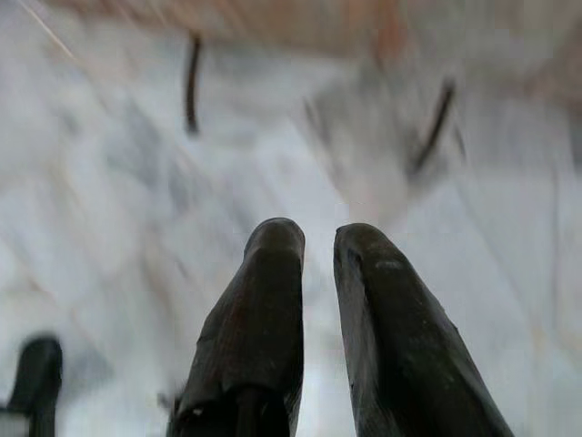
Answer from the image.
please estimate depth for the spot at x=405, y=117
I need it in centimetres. 79.1 centimeters
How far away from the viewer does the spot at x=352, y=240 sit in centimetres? 8.4 centimeters
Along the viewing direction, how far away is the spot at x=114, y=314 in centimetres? 64.9 centimeters
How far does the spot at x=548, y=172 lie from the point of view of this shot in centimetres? 81.9 centimeters
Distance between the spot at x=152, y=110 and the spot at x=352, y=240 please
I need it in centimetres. 75.5 centimeters
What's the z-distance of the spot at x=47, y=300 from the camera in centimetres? 64.7 centimeters
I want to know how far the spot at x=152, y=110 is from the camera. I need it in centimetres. 74.7 centimeters
